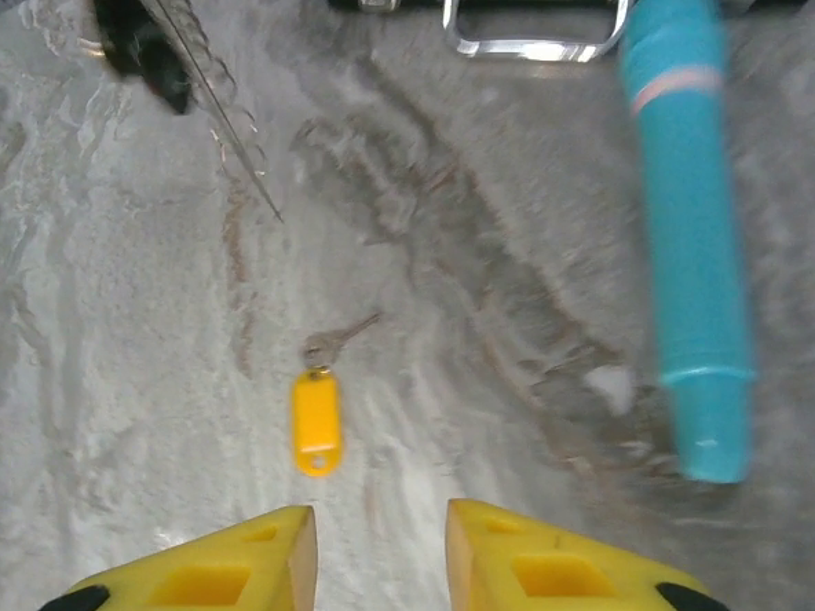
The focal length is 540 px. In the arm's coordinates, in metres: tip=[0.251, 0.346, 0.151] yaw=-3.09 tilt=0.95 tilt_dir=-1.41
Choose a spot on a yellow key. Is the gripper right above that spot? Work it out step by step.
Yellow key: pixel (317, 414)
Spot straight below the gripper: (435, 577)
Offset right in the image ≈ -0.048 m
Offset up in the image ≈ 0.068 m
Image right, in the arm's axes = (cos(yaw), sin(yaw)) = (cos(-3.09), sin(-3.09)) = (-0.999, -0.052)
Image up, in the arm's axes = (-sin(yaw), cos(yaw)) = (0.052, -0.999)
Move = offset right × image right + offset up × image up = -0.048 × (-0.999, -0.052) + 0.068 × (0.052, -0.999) = (0.051, -0.065) m
Goal = tip + move = (0.251, 0.346) + (0.051, -0.065) = (0.302, 0.281) m
Length of the move = √(0.051² + (-0.065)²) = 0.083 m
Lined up (within 0.02 m)? 0.083 ≥ 0.02, so no
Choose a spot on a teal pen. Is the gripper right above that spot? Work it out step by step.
Teal pen: pixel (684, 242)
Spot straight below the gripper: (435, 577)
Offset right in the image ≈ 0.111 m
Offset up in the image ≈ 0.117 m
Image right, in the arm's axes = (cos(yaw), sin(yaw)) = (cos(-3.09), sin(-3.09)) = (-0.999, -0.052)
Image up, in the arm's axes = (-sin(yaw), cos(yaw)) = (0.052, -0.999)
Move = offset right × image right + offset up × image up = 0.111 × (-0.999, -0.052) + 0.117 × (0.052, -0.999) = (-0.105, -0.123) m
Goal = tip + move = (0.251, 0.346) + (-0.105, -0.123) = (0.146, 0.223) m
Length of the move = √((-0.105)² + (-0.123)²) = 0.162 m
Lined up (within 0.02 m)? 0.162 ≥ 0.02, so no
